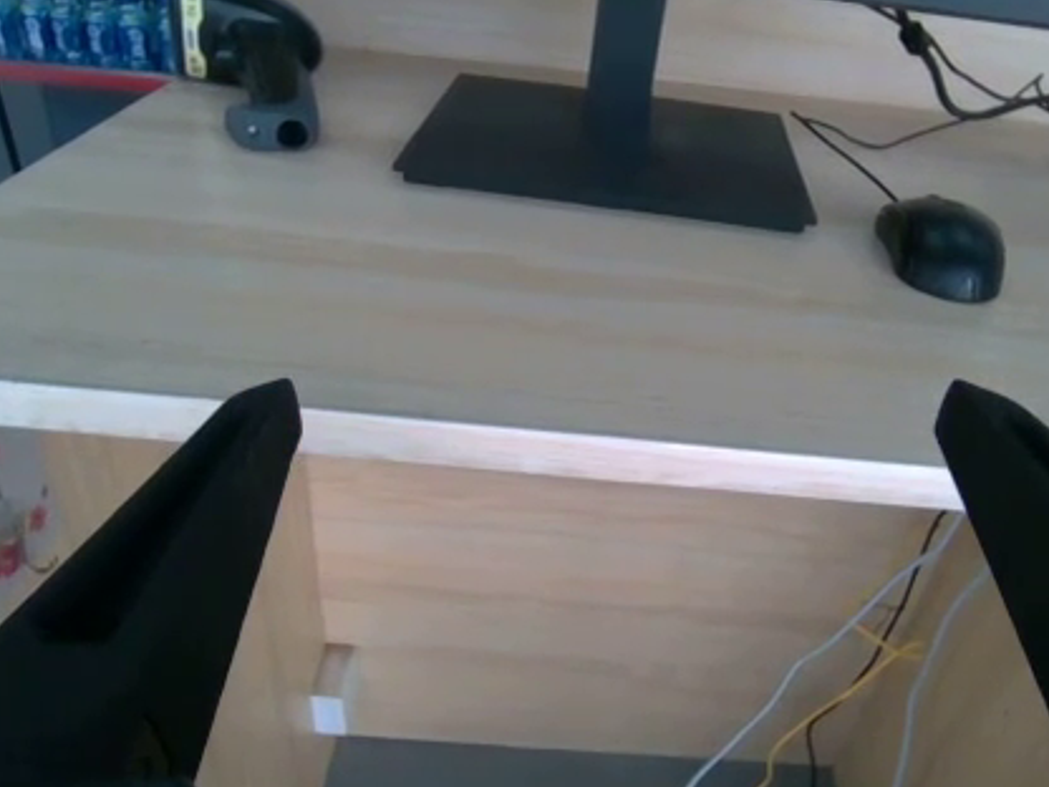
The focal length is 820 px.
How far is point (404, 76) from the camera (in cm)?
55.7
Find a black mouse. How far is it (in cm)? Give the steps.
Position in the image: (936, 233)
Endpoints: (877, 226), (1001, 267)
Apparent size = √((1001 − 877)² + (267 − 226)²) = 131 px
Physical size ≈ 6.2 cm
Distance = focal length × physical size ÷ apparent size = 820 × 6.2 ÷ 131 = 38.8 cm
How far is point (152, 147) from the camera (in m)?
0.410
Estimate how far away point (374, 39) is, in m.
0.610
